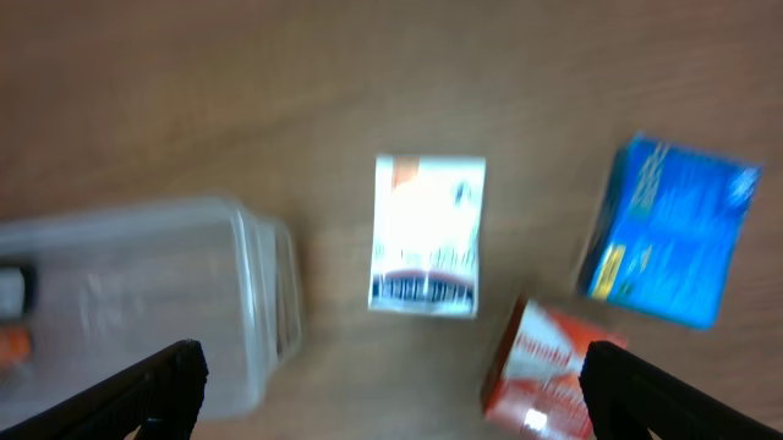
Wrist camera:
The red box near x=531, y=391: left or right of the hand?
Right.
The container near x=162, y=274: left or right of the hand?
Left.
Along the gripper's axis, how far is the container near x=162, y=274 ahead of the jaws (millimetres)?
229 mm.
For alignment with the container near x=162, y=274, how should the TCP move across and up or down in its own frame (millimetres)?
Left: 205 mm, then down: 122 mm.
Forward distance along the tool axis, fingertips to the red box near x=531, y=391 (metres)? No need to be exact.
0.13 m.
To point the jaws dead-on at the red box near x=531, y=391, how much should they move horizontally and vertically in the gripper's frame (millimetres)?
Right: 98 mm, then down: 151 mm.
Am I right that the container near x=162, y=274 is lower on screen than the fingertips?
No.
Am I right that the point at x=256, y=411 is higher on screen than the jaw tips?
No.
